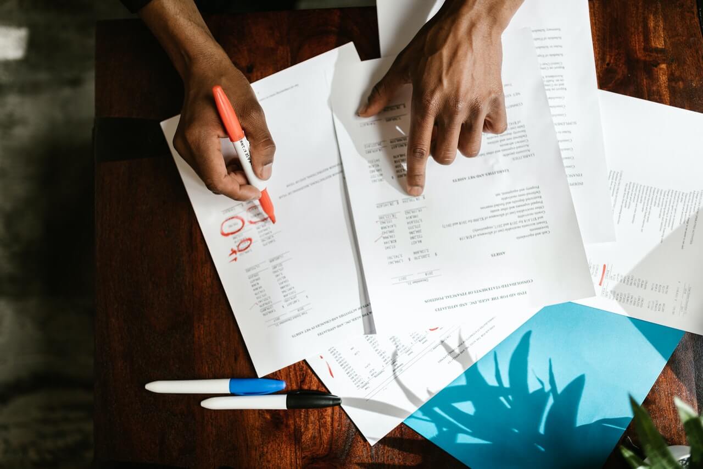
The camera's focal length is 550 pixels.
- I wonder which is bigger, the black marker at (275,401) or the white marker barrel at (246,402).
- The black marker.
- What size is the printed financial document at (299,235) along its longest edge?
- 12.0 inches.
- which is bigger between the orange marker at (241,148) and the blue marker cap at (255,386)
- The orange marker.
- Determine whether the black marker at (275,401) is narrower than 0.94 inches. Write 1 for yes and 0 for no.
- 1
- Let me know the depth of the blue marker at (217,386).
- 21.8 inches.
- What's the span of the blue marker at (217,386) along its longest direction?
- 5.6 inches.
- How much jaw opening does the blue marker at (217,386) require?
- 0.6 inches.
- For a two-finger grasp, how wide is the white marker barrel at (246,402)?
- 0.5 inches.
